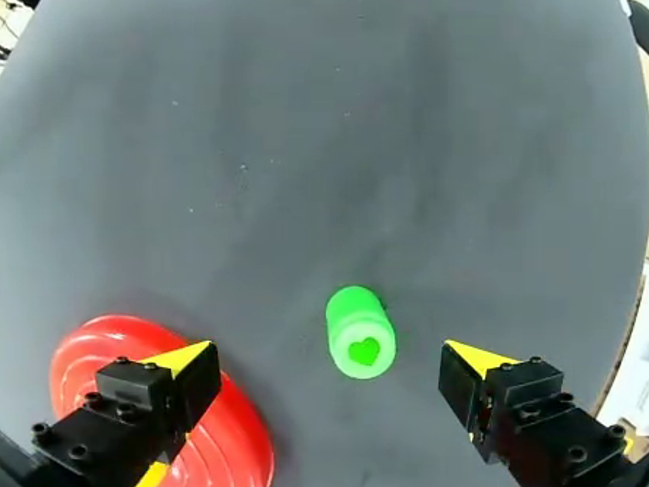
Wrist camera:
What's the camera depth reading for the point at (x=161, y=151)?
157 mm
From the camera, how far is the point at (x=297, y=383)?
155 mm
Estimate how far from the lens the point at (x=393, y=110) is.
150 mm
From the point at (x=161, y=151), how far is the point at (x=431, y=123)?
153 mm
